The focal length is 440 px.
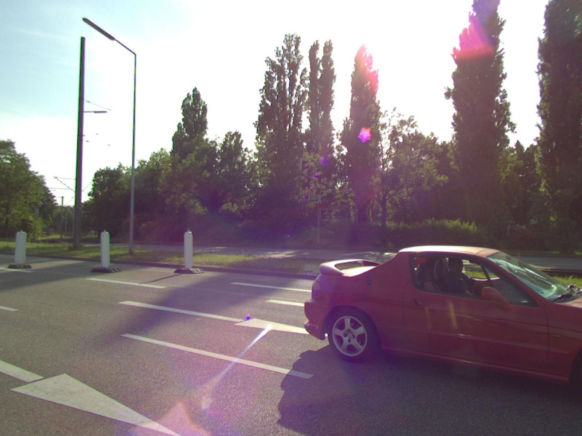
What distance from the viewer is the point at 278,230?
3770 centimetres

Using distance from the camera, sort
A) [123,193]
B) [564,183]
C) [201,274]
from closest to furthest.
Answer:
[201,274]
[564,183]
[123,193]

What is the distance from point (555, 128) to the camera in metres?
37.4

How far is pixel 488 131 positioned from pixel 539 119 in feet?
14.6

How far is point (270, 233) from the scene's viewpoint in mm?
38592

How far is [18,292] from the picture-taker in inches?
395

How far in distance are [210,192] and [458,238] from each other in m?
24.1

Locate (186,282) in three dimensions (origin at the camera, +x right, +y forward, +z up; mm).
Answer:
(-2715, 11487, -1634)

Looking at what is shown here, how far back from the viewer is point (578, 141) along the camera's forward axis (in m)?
36.2

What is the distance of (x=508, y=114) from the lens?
148ft

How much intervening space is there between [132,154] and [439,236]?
21.5m

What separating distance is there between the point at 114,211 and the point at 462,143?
4467 centimetres

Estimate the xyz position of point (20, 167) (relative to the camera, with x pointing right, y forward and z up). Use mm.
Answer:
(-33532, 54857, 6118)

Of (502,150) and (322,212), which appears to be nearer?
(322,212)

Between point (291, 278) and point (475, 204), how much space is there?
3650 cm

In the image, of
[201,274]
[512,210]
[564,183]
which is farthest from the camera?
[512,210]

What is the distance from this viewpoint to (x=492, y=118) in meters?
46.9

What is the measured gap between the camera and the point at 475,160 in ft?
138

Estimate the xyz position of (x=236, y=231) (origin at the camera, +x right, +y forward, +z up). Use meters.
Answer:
(-4.94, 39.95, -1.13)

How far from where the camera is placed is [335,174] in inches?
1333

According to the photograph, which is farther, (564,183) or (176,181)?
(176,181)

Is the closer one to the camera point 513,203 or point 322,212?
point 322,212

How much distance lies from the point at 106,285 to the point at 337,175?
75.0ft
